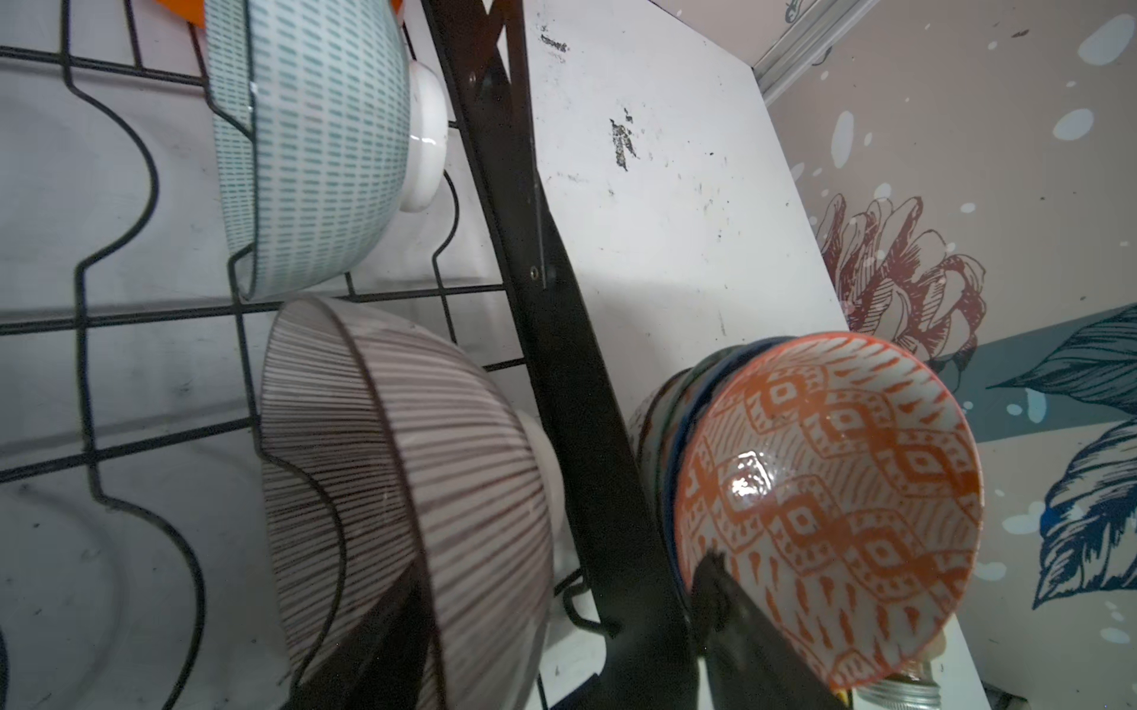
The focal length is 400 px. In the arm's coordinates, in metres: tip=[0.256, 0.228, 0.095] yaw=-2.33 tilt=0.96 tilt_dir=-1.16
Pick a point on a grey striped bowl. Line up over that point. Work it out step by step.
Grey striped bowl: at (392, 420)
Where the gripper would land: (456, 554)
Gap right in the picture ≈ -0.044 m
Gap up in the picture ≈ 0.024 m
Picture right, in the arm's axes = (cos(yaw), sin(yaw)) = (cos(-2.33), sin(-2.33)) = (-0.688, -0.725)
Picture up, in the arm's axes = (-sin(yaw), cos(yaw)) = (0.725, -0.688)
Move = gap right × picture right + gap up × picture up = -0.044 × (-0.688, -0.725) + 0.024 × (0.725, -0.688) = (0.048, 0.015) m
Target = tip + move = (0.256, 0.228) + (0.048, 0.015) = (0.304, 0.243) m
Length of the move = √(0.048² + 0.015²) = 0.050 m
Lined up to begin with (within 0.02 m)? 0.050 ≥ 0.02, so no
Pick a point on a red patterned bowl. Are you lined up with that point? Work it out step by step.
Red patterned bowl: at (831, 484)
Where the gripper would land: (456, 554)
Gap right in the picture ≈ 0.148 m
Gap up in the picture ≈ 0.026 m
Picture right, in the arm's axes = (cos(yaw), sin(yaw)) = (cos(-2.33), sin(-2.33)) = (-0.688, -0.725)
Picture up, in the arm's axes = (-sin(yaw), cos(yaw)) = (0.725, -0.688)
Move = gap right × picture right + gap up × picture up = 0.148 × (-0.688, -0.725) + 0.026 × (0.725, -0.688) = (-0.083, -0.125) m
Target = tip + move = (0.256, 0.228) + (-0.083, -0.125) = (0.173, 0.103) m
Length of the move = √((-0.083)² + (-0.125)²) = 0.150 m
Lined up (within 0.02 m)? 0.150 ≥ 0.02, so no
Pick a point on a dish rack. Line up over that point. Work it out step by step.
Dish rack: at (633, 568)
Where the gripper would land: (456, 554)
Gap right in the picture ≈ 0.052 m
Gap up in the picture ≈ -0.003 m
Picture right, in the arm's axes = (cos(yaw), sin(yaw)) = (cos(-2.33), sin(-2.33)) = (-0.688, -0.725)
Picture up, in the arm's axes = (-sin(yaw), cos(yaw)) = (0.725, -0.688)
Move = gap right × picture right + gap up × picture up = 0.052 × (-0.688, -0.725) + (-0.003) × (0.725, -0.688) = (-0.038, -0.036) m
Target = tip + move = (0.256, 0.228) + (-0.038, -0.036) = (0.218, 0.192) m
Length of the move = √((-0.038)² + (-0.036)²) = 0.052 m
Lined up to begin with (within 0.02 m)? 0.052 ≥ 0.02, so no
